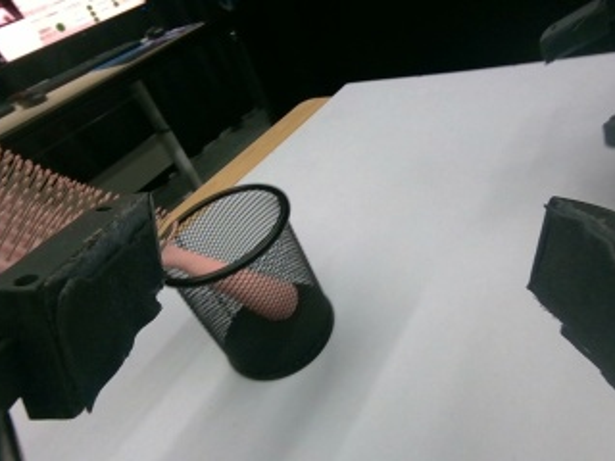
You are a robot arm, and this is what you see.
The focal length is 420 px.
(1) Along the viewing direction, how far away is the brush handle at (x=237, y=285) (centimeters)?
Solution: 22.5 centimeters.
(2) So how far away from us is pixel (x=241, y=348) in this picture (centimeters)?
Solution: 26.0 centimeters.
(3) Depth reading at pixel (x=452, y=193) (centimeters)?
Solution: 35.9 centimeters.
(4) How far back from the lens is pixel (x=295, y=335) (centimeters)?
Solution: 26.1 centimeters.
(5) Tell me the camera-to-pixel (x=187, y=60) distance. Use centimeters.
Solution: 224.9 centimeters.
